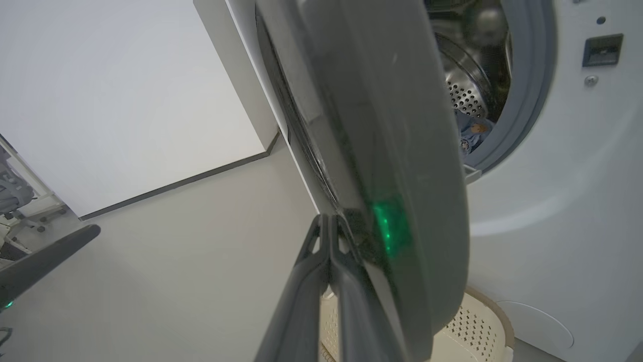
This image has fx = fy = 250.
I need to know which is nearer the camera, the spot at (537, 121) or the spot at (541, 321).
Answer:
Weighing the spot at (537, 121) against the spot at (541, 321) for camera distance, the nearer is the spot at (537, 121).
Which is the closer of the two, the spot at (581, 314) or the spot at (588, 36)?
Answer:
Depth-wise, of the spot at (581, 314) and the spot at (588, 36), the nearer is the spot at (588, 36).
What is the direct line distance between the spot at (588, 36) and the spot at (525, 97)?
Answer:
The vector from the spot at (588, 36) to the spot at (525, 97) has a length of 6.1 cm.
